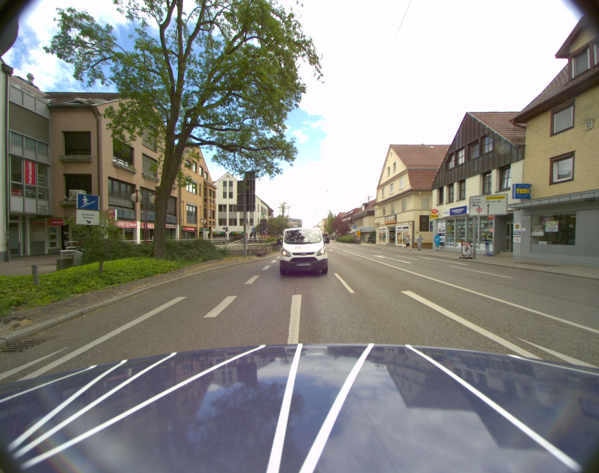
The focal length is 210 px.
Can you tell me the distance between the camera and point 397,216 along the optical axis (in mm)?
29989

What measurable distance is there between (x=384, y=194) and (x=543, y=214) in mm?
24213

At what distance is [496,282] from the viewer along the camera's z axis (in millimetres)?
7363

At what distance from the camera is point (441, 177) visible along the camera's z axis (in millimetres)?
20402

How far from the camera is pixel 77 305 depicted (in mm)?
4860

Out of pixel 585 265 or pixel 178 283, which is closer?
pixel 178 283

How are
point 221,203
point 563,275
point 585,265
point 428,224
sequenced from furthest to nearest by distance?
point 221,203, point 428,224, point 585,265, point 563,275

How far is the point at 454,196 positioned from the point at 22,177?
3343cm

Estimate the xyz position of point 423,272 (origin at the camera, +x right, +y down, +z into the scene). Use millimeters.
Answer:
(5250, 1453, 9001)

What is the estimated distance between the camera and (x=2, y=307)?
4.19 m

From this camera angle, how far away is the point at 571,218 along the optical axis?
1199cm

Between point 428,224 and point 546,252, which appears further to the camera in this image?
point 428,224

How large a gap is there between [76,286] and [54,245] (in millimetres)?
19450

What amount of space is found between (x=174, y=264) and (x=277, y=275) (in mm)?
4968

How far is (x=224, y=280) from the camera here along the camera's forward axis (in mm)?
8384

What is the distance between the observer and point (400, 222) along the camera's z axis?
29.2 meters

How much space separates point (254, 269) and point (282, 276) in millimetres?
2946

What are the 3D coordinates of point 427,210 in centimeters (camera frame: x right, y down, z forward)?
(1543, -347, 2555)

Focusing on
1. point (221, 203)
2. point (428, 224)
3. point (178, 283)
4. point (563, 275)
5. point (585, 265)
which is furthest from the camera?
point (221, 203)

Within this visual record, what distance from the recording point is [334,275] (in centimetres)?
888

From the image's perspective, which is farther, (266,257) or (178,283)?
(266,257)

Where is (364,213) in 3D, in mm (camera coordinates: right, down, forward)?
(16815, -6757, 55117)

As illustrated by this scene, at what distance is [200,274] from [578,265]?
1821 centimetres
